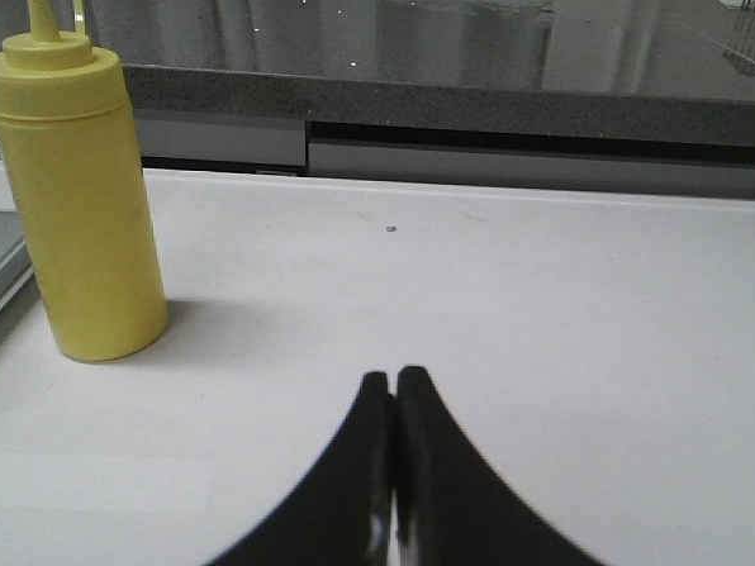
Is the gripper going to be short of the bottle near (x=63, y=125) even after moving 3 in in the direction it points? yes
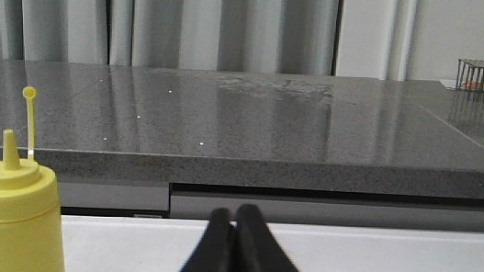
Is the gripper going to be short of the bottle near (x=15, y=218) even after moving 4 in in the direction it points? yes
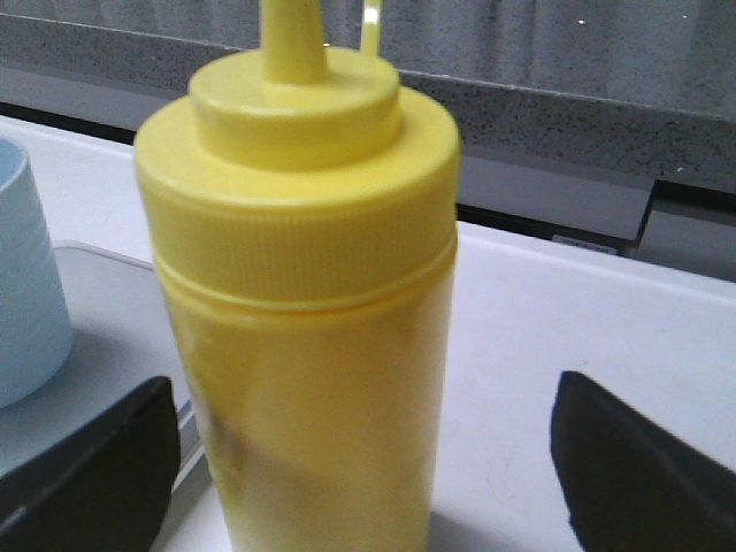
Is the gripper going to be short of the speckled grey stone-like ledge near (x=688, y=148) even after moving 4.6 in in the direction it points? yes
